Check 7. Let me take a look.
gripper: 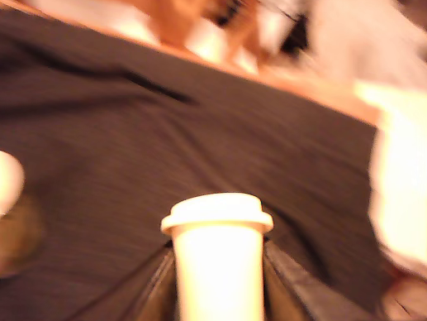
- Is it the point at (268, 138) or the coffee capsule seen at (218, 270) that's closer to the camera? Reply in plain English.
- Between the point at (268, 138) and the coffee capsule seen at (218, 270), the lens is nearest to the coffee capsule seen at (218, 270).
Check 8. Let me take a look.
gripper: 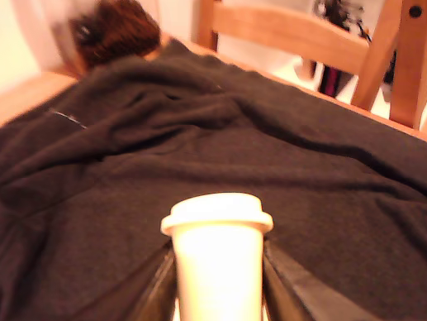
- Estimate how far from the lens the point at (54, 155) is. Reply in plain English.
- From the lens, the point at (54, 155) is about 36 cm away.
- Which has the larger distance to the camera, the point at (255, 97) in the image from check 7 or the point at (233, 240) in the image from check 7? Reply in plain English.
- Of the point at (255, 97) in the image from check 7 and the point at (233, 240) in the image from check 7, the more distant from the viewpoint is the point at (255, 97) in the image from check 7.
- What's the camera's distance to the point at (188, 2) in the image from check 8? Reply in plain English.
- The camera depth at the point at (188, 2) in the image from check 8 is 68 cm.
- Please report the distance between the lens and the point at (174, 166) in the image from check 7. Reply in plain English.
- From where the picture was taken, the point at (174, 166) in the image from check 7 is about 39 cm away.
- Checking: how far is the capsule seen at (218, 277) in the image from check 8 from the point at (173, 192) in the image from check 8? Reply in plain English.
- The straight-line distance between the capsule seen at (218, 277) in the image from check 8 and the point at (173, 192) in the image from check 8 is 27 cm.
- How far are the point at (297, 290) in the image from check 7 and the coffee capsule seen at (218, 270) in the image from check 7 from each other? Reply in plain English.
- The distance of the point at (297, 290) in the image from check 7 from the coffee capsule seen at (218, 270) in the image from check 7 is about 2 cm.
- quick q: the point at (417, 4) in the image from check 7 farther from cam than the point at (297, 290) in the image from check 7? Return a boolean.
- True
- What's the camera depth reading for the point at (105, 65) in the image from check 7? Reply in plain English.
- Seen from the camera, the point at (105, 65) in the image from check 7 lies at a depth of 48 cm.
